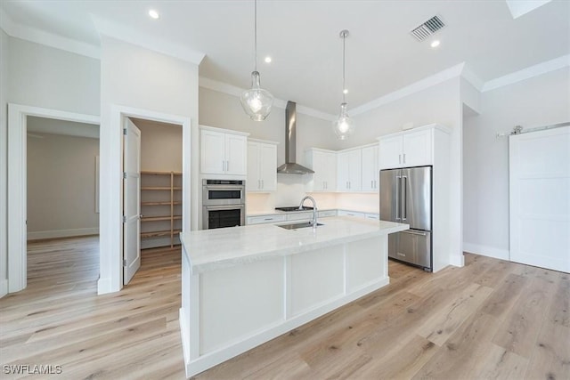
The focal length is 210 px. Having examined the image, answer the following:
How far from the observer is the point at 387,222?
2.78m

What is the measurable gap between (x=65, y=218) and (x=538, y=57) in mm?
10817

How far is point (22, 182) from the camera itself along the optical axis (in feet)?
8.91

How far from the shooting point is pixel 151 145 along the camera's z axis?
4.86 m

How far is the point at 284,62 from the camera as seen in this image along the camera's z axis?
139 inches

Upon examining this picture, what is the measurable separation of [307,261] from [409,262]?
2.61 m

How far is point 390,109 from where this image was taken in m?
4.77

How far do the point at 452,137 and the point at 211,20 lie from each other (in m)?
4.21

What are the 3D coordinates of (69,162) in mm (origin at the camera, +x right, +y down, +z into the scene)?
(-6033, -771, 5879)

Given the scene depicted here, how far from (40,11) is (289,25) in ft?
9.66

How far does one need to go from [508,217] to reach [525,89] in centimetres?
232

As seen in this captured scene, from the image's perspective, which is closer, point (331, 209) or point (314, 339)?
point (314, 339)

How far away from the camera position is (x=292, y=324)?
6.50ft

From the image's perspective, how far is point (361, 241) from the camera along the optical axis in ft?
8.45

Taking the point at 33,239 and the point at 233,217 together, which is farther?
the point at 33,239

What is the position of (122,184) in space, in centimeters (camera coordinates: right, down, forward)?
(-219, -7, 283)

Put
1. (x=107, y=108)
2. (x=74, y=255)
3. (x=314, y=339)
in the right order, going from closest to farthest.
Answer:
1. (x=314, y=339)
2. (x=107, y=108)
3. (x=74, y=255)

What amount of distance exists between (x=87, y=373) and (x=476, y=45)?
5.70 m

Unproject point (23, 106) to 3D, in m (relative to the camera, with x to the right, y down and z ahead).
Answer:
(-3.34, -1.07, 2.69)

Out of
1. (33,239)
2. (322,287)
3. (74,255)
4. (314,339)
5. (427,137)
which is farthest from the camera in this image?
(33,239)

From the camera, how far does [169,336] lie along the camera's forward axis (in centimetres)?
192

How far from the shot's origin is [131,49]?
9.37ft

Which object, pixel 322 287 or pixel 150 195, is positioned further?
pixel 150 195
